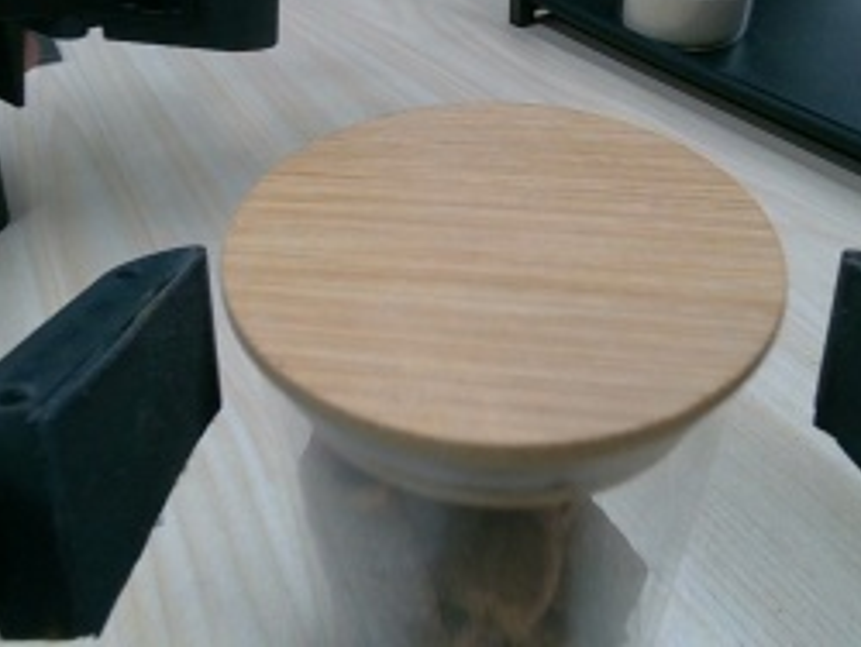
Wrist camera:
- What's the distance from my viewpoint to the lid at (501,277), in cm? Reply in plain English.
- The z-distance from the camera to the lid at (501,277) is 8.5 centimetres.
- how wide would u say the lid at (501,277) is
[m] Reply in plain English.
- The width of the lid at (501,277) is 0.060 metres.
